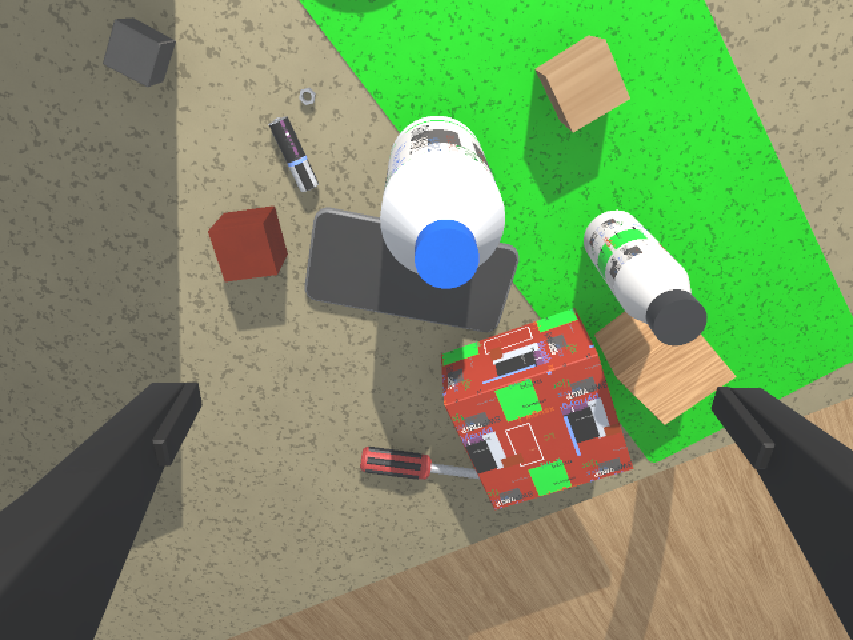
[INFO] fingertip offset to the block at (139, 51): 176 mm left, 41 mm up and 309 mm forward.
[INFO] the bottle at (644, 278) or the block at (248, 243) nearest fingertips: The bottle.
[INFO] the spot at pixel (321, 27) lateral position vs fingertips: 67 mm left.
[INFO] end effector to the bottle at (440, 203) axial: 189 mm.
[INFO] claw tip to the nut distance: 343 mm.
[INFO] three-part gripper move to the cube at (583, 83): 95 mm right, 23 mm up and 295 mm forward.
